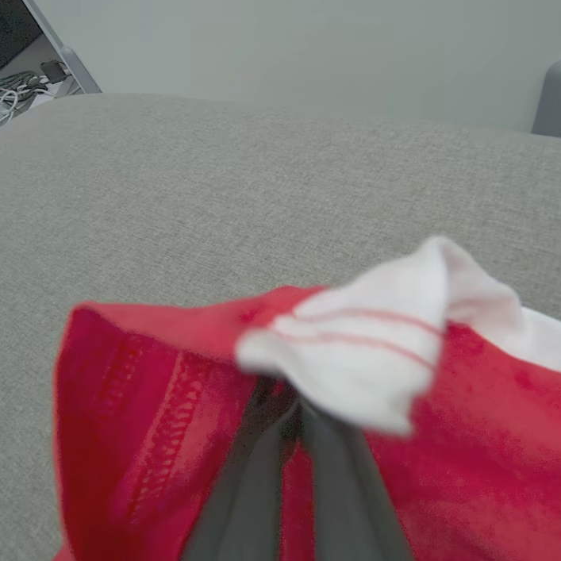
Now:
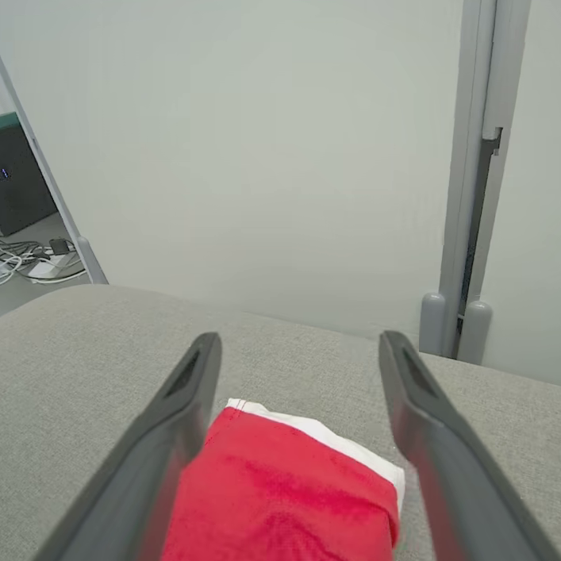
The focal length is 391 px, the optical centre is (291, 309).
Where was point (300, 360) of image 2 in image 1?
[385, 167]
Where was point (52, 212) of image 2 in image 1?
[38, 32]
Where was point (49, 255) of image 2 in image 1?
[45, 84]
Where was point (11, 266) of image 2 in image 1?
[8, 104]
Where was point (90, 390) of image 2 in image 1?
[63, 241]
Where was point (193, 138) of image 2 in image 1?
out of view
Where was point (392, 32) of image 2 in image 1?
out of view
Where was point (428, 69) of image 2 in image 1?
out of view
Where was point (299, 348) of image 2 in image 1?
[380, 148]
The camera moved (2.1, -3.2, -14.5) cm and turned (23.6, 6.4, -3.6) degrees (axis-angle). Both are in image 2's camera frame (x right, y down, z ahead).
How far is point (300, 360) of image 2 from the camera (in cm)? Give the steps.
In image 1: (385, 167)
Lens distortion: small
Corrected for the turn = (385, 167) rotated by (-23.6, -6.4, 3.6) degrees = (339, 339)
Disparity in x = 339 - 300 = 39 px
Pixels from centre = 339 - 291 = 48 px
Depth = (focal length * move right - pixels from centre * move ahead) / disparity = (391 * 2.1 - 48 * (-14.5)) / 39 = (821.1 - (-696)) / 39 = 1517.1 / 39 = 38.9 cm
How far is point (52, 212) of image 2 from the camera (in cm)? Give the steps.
In image 1: (38, 32)
Lens distortion: too large to triangulate
Estimated depth ≈ 193.1 cm
